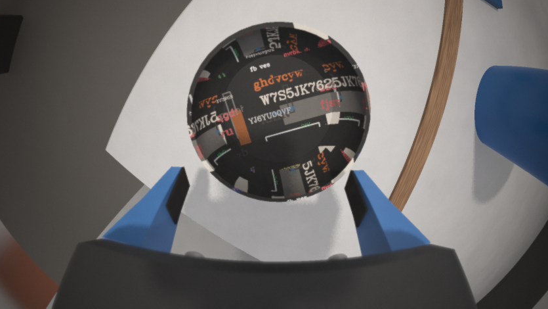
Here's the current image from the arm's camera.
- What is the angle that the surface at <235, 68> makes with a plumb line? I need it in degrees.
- 47 deg
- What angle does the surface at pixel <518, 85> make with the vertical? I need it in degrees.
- 2 deg
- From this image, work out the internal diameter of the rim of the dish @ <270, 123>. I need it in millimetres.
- 96 millimeters
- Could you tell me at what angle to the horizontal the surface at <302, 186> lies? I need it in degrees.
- 80 deg
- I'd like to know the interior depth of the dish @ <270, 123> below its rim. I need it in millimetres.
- 26 millimeters
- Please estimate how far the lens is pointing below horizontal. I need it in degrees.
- 68 deg
